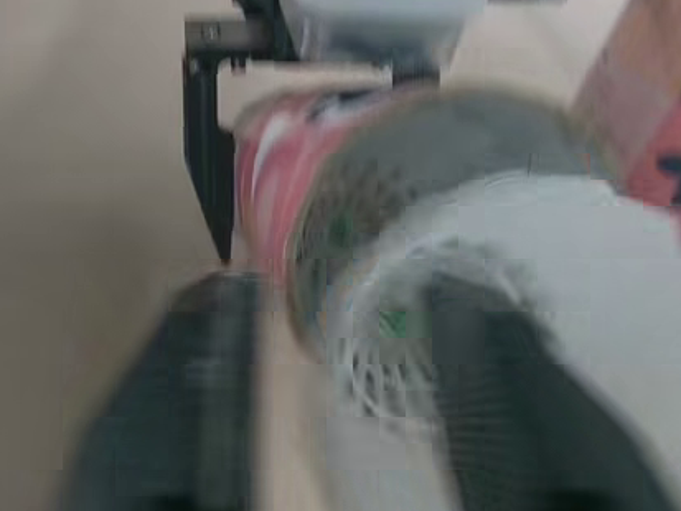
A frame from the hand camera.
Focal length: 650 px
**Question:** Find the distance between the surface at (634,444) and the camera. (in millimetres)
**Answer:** 69 millimetres

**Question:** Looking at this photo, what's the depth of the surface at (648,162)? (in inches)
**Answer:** 8.4 inches

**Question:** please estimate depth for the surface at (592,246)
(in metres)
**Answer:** 0.104 metres

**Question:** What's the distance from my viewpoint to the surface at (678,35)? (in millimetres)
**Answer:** 199 millimetres

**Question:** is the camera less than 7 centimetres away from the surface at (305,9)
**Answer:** no

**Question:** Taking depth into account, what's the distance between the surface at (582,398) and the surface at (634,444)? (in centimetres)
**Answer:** 0.6 centimetres

